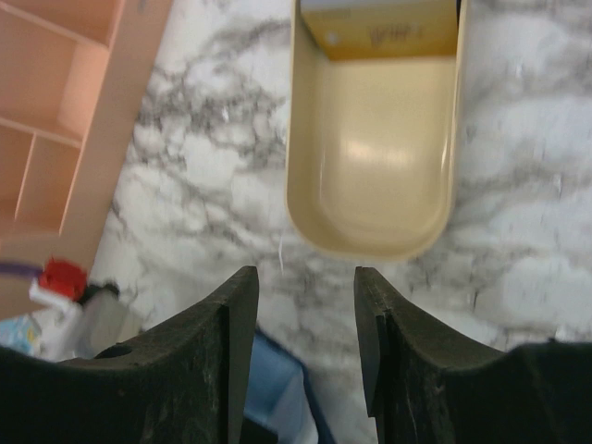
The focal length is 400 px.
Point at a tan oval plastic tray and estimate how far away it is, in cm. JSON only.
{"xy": [373, 106], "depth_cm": 27.0}
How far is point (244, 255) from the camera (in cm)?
32.1
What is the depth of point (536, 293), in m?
0.24
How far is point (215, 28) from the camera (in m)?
0.32
